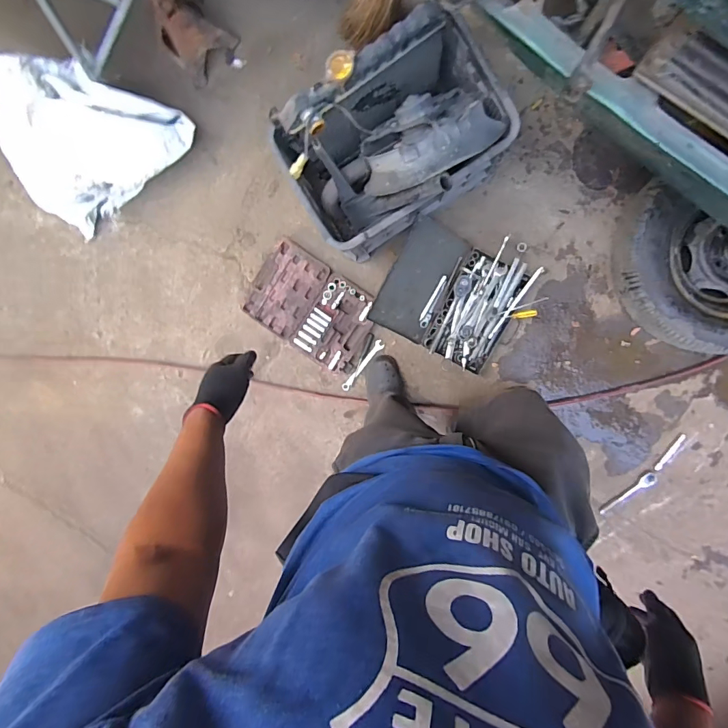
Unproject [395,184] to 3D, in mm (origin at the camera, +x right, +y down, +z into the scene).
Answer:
(70, -403, 959)

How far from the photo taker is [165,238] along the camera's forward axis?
1.48 m

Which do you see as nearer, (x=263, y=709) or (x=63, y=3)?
(x=263, y=709)

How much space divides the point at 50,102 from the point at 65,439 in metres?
1.09

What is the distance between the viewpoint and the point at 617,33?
0.64 metres

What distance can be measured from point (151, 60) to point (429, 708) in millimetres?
1702

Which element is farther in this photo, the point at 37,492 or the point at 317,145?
the point at 37,492

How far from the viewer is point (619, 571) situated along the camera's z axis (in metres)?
1.41

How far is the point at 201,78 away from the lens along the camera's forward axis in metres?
1.38

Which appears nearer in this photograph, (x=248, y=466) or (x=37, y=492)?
(x=248, y=466)

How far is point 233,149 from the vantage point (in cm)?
140.0

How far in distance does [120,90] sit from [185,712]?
1467mm

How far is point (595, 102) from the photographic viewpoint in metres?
0.68

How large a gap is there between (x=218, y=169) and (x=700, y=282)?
1.48m

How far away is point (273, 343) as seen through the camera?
1.47 metres

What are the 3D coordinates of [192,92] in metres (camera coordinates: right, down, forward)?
(-0.560, -0.888, 1.399)

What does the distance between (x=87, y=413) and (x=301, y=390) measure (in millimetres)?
792

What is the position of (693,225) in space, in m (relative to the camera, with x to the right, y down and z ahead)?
(0.872, -0.368, 1.132)

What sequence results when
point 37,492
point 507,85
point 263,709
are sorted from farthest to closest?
point 37,492 > point 507,85 > point 263,709

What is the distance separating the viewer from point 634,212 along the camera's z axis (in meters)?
1.25

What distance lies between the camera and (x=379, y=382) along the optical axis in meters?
1.37

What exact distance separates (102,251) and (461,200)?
1235 mm

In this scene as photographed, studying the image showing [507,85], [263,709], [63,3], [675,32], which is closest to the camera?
[263,709]
